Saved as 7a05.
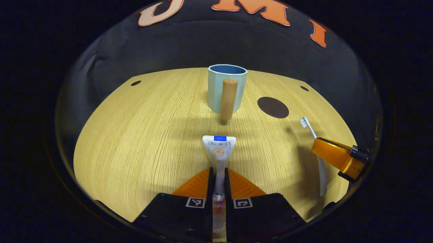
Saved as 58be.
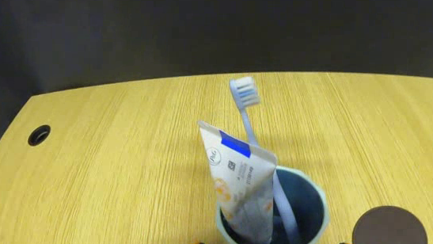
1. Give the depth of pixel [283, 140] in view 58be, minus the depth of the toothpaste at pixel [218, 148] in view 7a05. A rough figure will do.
8 inches.
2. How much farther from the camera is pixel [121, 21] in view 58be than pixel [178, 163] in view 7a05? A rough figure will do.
9 inches.
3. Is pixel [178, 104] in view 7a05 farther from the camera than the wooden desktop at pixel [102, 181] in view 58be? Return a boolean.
False
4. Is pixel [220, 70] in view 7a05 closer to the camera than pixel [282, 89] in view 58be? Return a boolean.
True
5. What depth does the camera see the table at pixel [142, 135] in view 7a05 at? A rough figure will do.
7 inches.
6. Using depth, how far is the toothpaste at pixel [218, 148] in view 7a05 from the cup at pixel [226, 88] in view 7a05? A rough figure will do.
4 inches.
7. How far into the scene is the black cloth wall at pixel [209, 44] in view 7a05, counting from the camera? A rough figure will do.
13 inches.
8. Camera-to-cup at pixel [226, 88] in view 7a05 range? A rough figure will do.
6 inches.
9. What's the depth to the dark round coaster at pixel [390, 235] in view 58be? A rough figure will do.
8 inches.
